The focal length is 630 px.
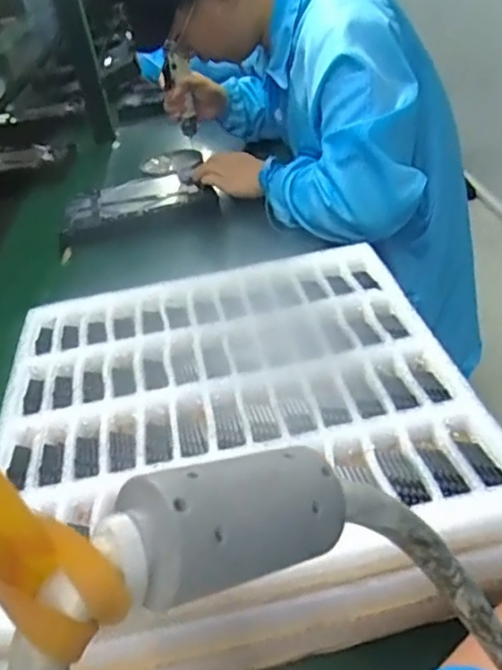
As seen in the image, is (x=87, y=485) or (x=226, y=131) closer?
(x=87, y=485)

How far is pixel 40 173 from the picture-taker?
1197 mm

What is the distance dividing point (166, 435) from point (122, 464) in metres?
0.038

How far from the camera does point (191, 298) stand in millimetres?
579

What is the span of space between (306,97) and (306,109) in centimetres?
1.8

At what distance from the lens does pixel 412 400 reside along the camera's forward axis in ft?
1.435

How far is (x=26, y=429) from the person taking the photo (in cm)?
47.0

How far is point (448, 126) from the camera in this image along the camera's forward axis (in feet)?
2.631

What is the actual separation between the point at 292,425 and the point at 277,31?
578 millimetres

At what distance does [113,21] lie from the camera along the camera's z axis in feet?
3.973

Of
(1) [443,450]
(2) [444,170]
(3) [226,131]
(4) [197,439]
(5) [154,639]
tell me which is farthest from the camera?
(3) [226,131]

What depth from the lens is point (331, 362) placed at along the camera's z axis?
492 millimetres

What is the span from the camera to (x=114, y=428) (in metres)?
0.465

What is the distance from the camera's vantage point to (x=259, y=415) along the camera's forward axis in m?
0.450

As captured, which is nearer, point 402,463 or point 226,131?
point 402,463

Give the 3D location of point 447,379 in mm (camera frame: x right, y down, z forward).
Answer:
(140, 32, 447)

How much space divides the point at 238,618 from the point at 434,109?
0.635 meters

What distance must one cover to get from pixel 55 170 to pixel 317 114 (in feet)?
2.063

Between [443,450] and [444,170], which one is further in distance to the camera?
[444,170]

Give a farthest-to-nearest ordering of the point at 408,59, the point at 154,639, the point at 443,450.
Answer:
the point at 408,59
the point at 443,450
the point at 154,639

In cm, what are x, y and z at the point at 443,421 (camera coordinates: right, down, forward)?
(12.8, 5.8, 41.9)

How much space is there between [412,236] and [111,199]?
453mm

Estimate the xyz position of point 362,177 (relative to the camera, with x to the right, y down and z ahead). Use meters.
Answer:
(0.128, -0.181, 0.718)
